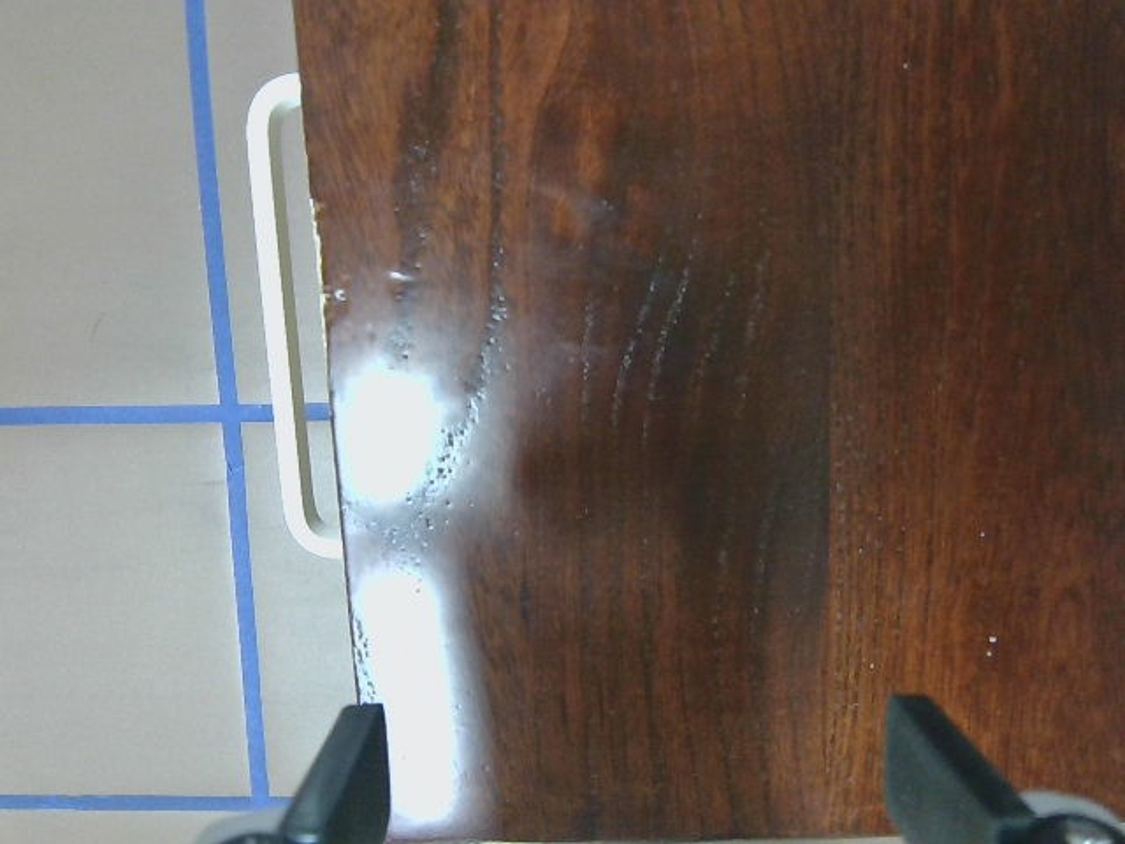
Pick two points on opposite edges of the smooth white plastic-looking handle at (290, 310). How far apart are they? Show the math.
Physical span ≈ 16.3 cm
Endpoints: (270, 81), (313, 552)
Span in pixels = sqrt((313 - 270)^2 + (552 - 81)^2) = 473 px
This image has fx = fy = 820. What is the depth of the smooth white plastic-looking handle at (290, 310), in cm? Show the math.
Distance from the camera = focal length * physical span / span in pixels = 820 * 16.3 / 473 = 28.3 cm
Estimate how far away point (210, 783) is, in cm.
49.2
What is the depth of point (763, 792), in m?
0.25
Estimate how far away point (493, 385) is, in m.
0.24
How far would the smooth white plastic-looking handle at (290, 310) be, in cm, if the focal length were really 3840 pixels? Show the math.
Distance from the camera = focal length * physical span / span in pixels = 3840 * 16.3 / 473 = 132.3 cm
